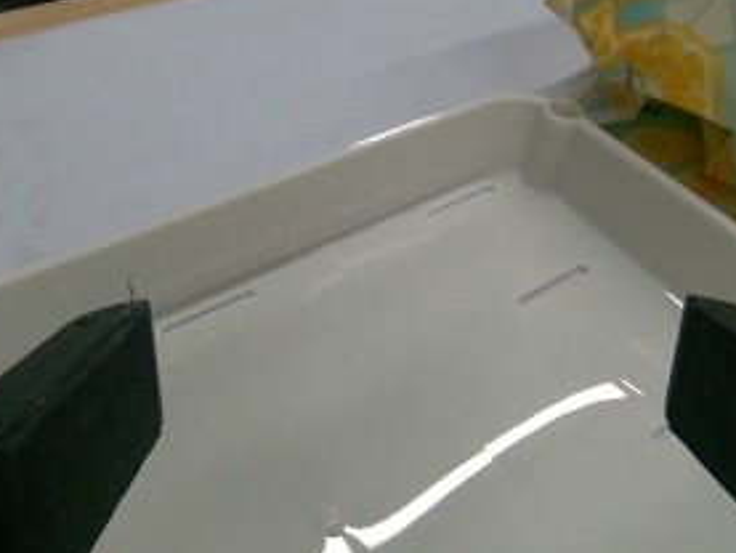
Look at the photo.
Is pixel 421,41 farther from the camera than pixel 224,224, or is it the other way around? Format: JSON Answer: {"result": "pixel 421,41"}
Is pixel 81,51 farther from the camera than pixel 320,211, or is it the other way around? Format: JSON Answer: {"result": "pixel 81,51"}
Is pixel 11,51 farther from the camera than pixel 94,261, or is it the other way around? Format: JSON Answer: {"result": "pixel 11,51"}
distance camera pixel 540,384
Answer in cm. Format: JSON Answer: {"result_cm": 19.4}
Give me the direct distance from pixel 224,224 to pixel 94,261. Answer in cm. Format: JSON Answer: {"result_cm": 4.4}
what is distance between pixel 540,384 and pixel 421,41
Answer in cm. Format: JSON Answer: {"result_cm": 23.0}
